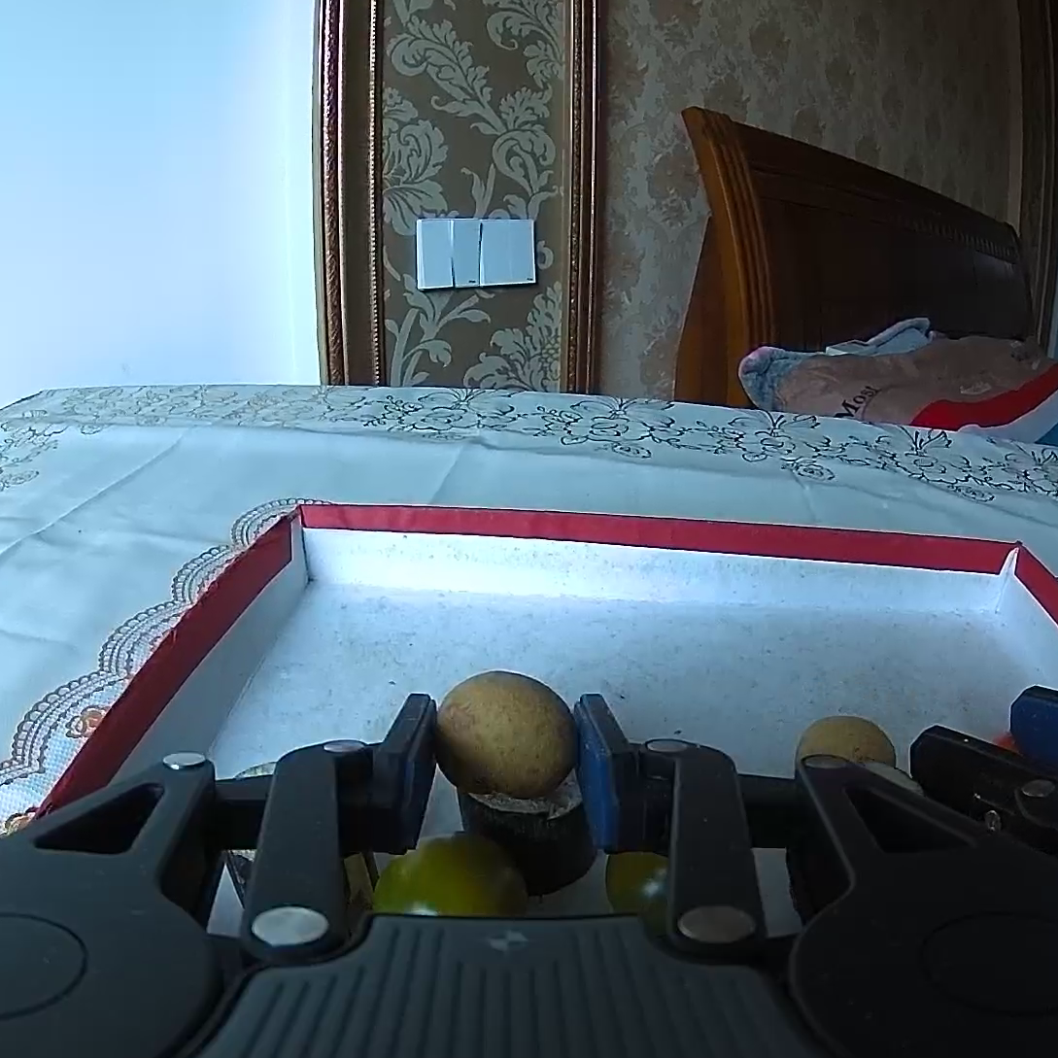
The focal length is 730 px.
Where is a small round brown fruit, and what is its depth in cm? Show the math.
Position in the image: (504, 731)
Edge pixels: (502, 794), (510, 673)
Apparent span = sqrt((510 - 502)^2 + (794 - 673)^2) = 121 px
Actual span ≈ 2.5 cm
Distance = focal length * actual span / apparent span = 730 * 2.5 / 121 = 15.1 cm
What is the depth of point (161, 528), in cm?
34.9
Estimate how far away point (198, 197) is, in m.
0.721
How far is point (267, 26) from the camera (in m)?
0.663
